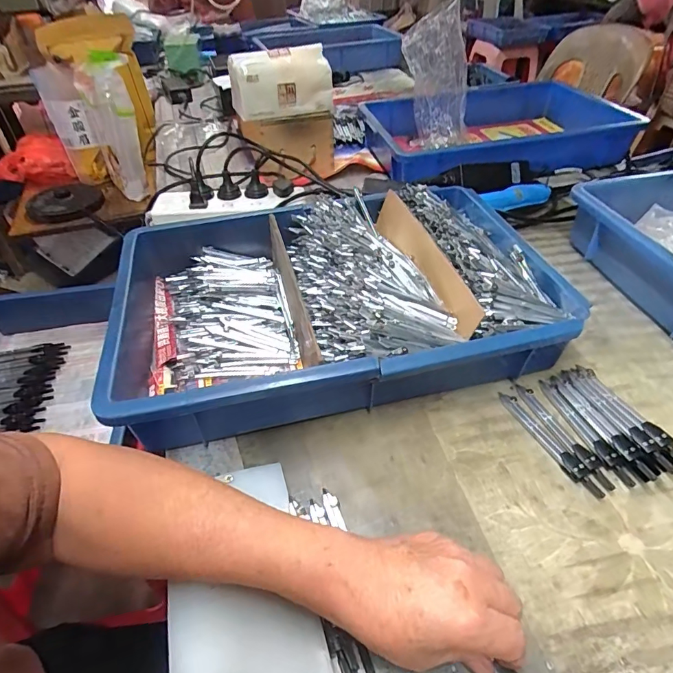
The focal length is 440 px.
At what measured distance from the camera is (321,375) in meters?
0.34

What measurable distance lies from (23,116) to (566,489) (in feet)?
7.48

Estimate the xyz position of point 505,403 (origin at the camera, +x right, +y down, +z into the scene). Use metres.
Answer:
(0.158, 0.063, 0.410)

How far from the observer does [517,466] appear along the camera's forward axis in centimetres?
36.7

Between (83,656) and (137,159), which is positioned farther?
(137,159)

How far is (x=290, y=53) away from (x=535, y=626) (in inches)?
29.28

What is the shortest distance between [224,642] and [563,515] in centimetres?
25.7

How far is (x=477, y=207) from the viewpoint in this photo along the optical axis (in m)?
0.54

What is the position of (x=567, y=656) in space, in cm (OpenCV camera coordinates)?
(14.4, 19.9, 27.2)

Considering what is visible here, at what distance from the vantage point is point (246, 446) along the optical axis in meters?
0.38

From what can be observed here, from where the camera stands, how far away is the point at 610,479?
35.0 cm

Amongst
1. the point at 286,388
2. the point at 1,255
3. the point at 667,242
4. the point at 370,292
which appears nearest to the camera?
the point at 286,388

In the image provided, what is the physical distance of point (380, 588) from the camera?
24.1 cm

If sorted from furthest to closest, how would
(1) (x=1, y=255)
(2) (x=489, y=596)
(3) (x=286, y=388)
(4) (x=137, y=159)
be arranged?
(1) (x=1, y=255) > (4) (x=137, y=159) > (3) (x=286, y=388) > (2) (x=489, y=596)

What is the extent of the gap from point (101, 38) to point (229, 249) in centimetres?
58.0

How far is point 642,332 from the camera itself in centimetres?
47.3

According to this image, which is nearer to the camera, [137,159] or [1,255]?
[137,159]

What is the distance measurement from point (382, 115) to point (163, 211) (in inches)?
18.35

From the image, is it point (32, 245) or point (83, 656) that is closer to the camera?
point (83, 656)

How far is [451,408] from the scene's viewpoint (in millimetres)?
410

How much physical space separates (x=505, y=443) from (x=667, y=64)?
1753 millimetres

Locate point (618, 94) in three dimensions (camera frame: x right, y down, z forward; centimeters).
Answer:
(68.0, -58.4, 105.4)

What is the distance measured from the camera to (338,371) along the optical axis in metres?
0.35
